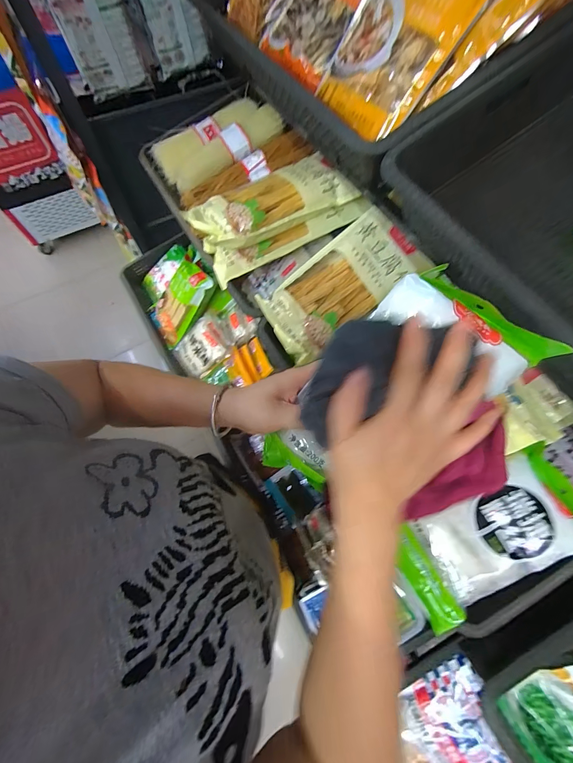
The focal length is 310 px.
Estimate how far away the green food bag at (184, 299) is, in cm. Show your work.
Endpoints: (203, 271), (163, 337)
True size ≈ 21.2 cm
Apparent size = √((203 - 163)² + (337 - 271)²) = 77 px
Depth = focal length · true size / apparent size = 310 · 21.2 / 77 = 85.4 cm
